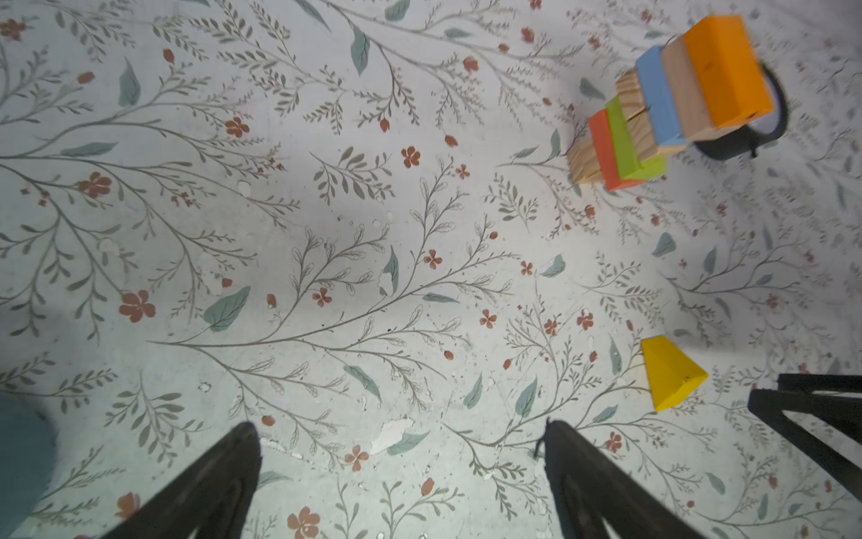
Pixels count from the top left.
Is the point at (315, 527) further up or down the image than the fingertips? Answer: Down.
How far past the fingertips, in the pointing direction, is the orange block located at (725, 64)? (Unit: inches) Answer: 5.3 inches forward.
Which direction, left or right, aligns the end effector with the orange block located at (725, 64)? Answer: Right!
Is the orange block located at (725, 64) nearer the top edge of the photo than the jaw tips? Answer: Yes.
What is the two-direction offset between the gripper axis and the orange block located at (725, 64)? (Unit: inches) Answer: 7.2 inches right; 4.2 inches up.
